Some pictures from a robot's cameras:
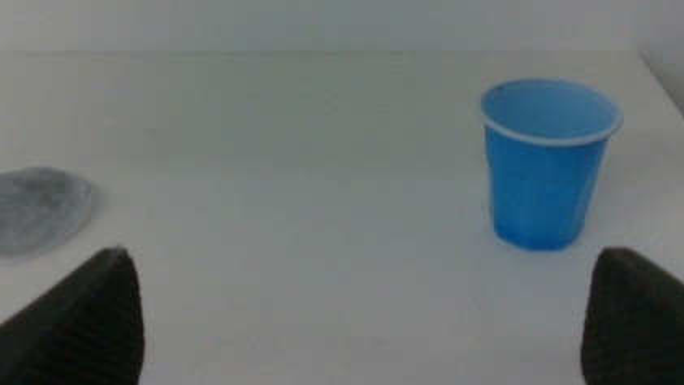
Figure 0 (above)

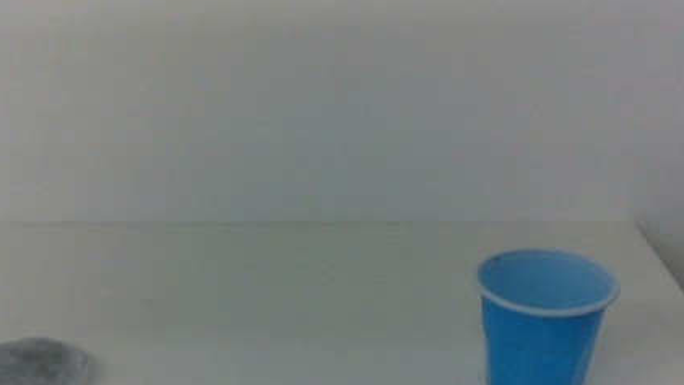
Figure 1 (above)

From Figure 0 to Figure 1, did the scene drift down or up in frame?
down
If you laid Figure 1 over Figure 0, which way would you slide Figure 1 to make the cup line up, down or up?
up
